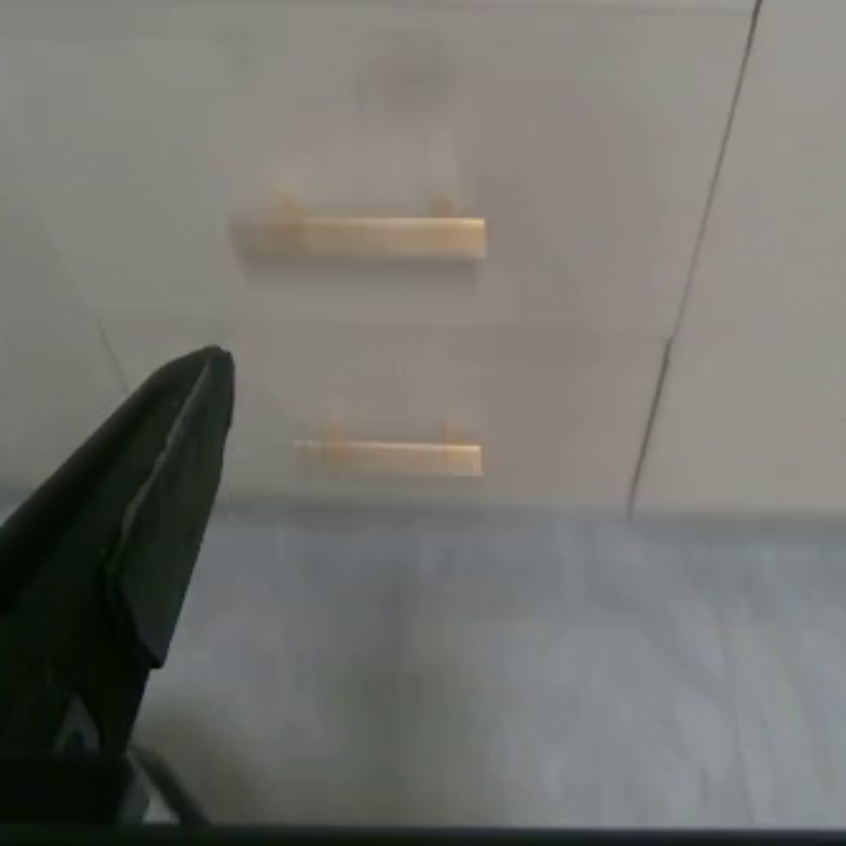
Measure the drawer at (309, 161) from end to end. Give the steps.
Real span ≈ 39.9 cm
Endpoints: (18, 152), (710, 175)
Span in pixels = √((710 - 18)² + (175 - 152)²) = 692 px
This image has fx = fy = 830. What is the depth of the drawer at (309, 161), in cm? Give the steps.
Distance = focal length × real span / span in pixels = 830 × 39.9 / 692 = 47.9 cm
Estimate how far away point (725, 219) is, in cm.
49.9
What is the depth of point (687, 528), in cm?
78.2
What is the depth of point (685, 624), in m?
0.722
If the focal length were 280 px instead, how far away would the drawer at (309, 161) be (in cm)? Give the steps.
Distance = focal length × real span / span in pixels = 280 × 39.9 / 692 = 16.1 cm
